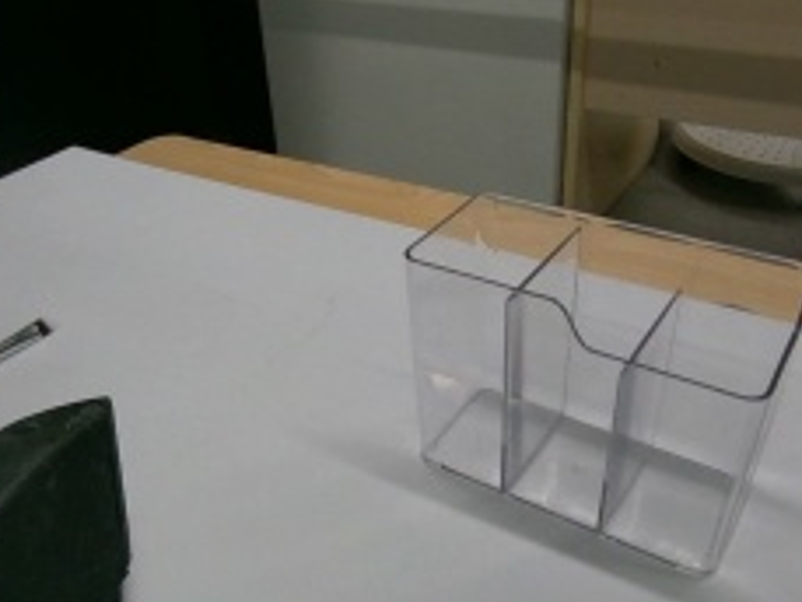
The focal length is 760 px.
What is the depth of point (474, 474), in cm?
31.6
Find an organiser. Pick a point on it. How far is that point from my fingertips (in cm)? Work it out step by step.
Where the fingertips would meet: pixel (467, 435), depth ≈ 11.2 cm
Organiser: pixel (653, 337), depth ≈ 27.2 cm
Ahead = object depth − fingertip depth = 27.2 − 11.2 = 16.0 cm
Right of the fingertips ≈ 7.9 cm
Down from the fingertips ≈ -2.3 cm
Distance = √(ahead² + right² + down²) = √(16.0² + 7.9² + (-2.3)²) = 18.0 cm
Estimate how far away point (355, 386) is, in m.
0.374
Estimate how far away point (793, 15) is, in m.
1.199
